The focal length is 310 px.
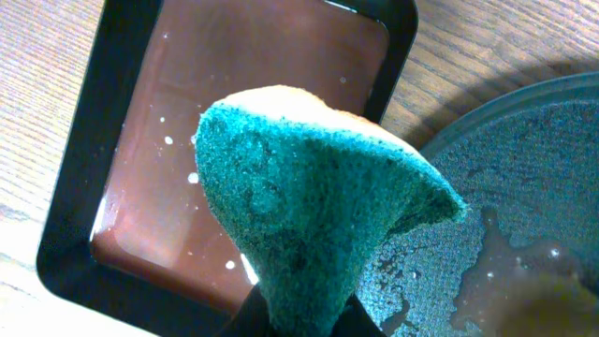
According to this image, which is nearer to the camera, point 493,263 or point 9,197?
point 493,263

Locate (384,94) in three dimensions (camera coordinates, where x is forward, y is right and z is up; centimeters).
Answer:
(20.5, 5.6, 5.1)

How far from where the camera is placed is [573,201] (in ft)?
0.73

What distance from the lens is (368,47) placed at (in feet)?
0.73

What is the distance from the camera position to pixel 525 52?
217 millimetres

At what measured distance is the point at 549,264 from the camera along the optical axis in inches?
8.93

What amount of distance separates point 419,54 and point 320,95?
7.9 cm

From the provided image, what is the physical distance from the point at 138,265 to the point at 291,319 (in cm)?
23.4

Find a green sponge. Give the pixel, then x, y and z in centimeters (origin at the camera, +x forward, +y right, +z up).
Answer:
(314,200), at (5.8, 0.2, -0.6)

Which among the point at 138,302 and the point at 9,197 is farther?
the point at 9,197

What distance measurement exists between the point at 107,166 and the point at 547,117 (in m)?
0.33

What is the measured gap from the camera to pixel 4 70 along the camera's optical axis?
24.2 cm

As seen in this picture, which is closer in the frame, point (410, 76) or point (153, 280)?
point (410, 76)

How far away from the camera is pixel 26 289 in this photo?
260 millimetres

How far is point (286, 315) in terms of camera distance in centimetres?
6.2

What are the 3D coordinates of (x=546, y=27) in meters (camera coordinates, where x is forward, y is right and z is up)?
(0.215, 0.175, 0.101)

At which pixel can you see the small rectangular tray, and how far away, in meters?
[141,178], 0.240 meters

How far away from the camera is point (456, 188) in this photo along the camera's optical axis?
0.23 m

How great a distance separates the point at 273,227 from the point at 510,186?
229mm
